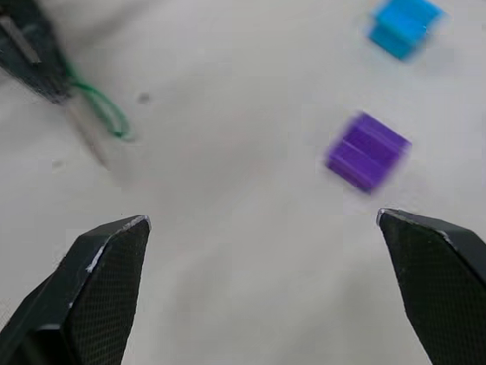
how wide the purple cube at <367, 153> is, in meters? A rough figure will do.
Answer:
0.03 m
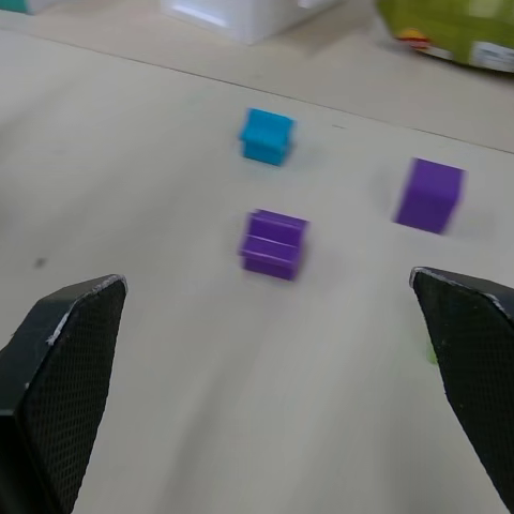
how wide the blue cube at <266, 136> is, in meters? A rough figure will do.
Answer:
0.03 m
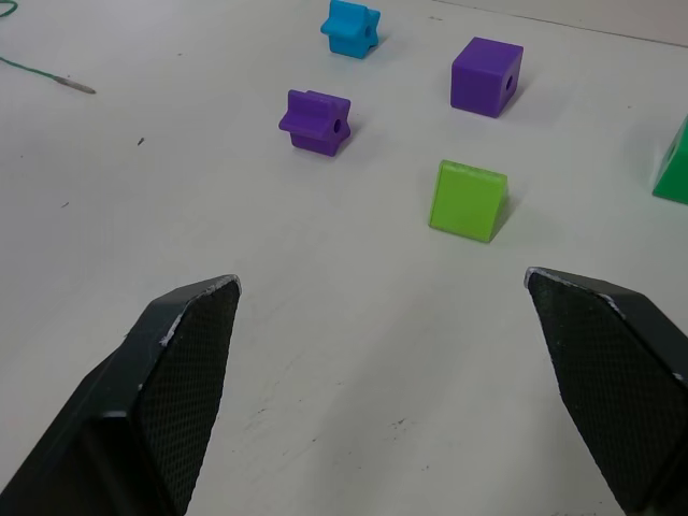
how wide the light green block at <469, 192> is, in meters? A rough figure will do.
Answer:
0.03 m
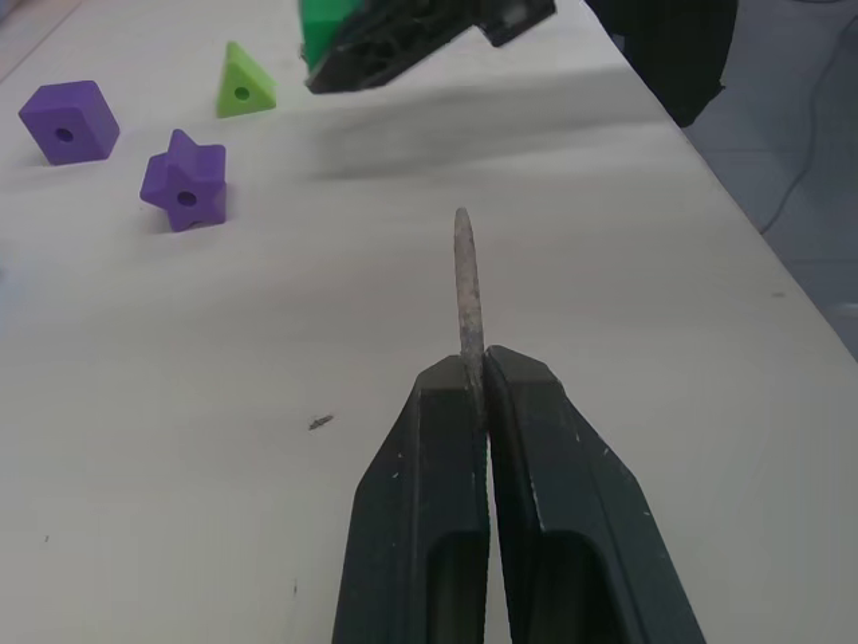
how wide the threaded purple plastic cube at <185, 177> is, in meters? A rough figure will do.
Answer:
0.03 m
